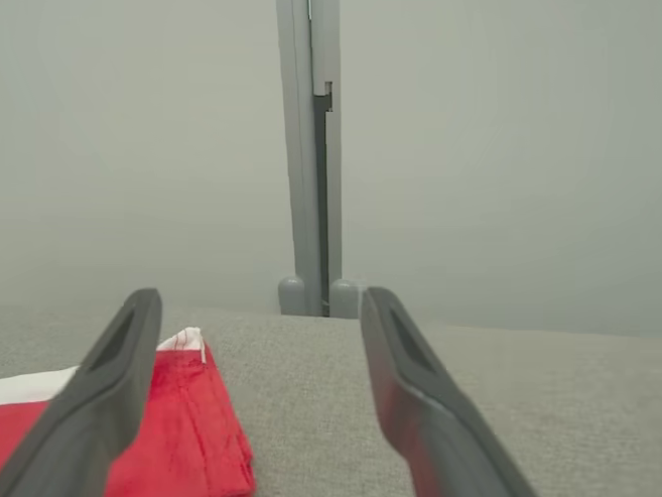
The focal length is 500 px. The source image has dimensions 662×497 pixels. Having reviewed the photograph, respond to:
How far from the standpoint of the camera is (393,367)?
89 mm

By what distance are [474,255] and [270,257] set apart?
0.885 ft

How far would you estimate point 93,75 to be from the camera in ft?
2.05

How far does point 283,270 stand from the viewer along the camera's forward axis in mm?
713

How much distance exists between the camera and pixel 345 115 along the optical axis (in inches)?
24.34

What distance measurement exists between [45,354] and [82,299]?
0.49 m

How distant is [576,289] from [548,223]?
0.10m

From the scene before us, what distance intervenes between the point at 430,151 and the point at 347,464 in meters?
0.45

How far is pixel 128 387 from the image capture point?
7.8 centimetres

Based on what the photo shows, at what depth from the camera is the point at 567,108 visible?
23.18 inches

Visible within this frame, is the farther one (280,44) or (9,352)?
(280,44)

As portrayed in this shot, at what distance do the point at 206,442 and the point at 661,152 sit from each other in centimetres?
58.9

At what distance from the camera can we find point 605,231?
638mm

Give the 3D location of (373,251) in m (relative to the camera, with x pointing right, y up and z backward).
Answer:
(0.054, -0.004, -0.684)

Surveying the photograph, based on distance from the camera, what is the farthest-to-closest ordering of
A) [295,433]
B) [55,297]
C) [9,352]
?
[55,297] → [9,352] → [295,433]

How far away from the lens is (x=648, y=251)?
0.64 metres

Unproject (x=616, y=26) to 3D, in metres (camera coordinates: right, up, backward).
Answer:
(0.288, 0.227, -0.552)

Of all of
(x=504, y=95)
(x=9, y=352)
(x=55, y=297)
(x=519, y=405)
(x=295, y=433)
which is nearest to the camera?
(x=295, y=433)

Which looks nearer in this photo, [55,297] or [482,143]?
[482,143]

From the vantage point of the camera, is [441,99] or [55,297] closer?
[441,99]

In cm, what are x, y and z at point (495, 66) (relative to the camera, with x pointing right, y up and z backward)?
(17.7, 20.0, -57.9)

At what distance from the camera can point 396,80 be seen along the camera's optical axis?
59.5cm

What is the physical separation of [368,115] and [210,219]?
25.8 centimetres
